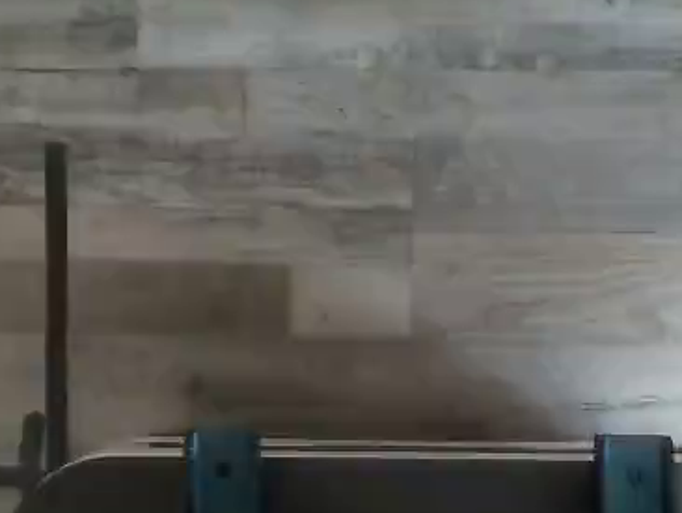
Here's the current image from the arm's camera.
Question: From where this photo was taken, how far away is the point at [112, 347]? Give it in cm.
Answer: 99.8 cm.

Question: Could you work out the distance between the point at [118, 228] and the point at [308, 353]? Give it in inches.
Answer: 8.0 in.

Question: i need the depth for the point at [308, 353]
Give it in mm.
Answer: 991 mm.

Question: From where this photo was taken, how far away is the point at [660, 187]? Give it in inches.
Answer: 39.0 in.

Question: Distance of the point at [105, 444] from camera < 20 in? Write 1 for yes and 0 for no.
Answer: 0

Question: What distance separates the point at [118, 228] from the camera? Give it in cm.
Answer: 100.1 cm.

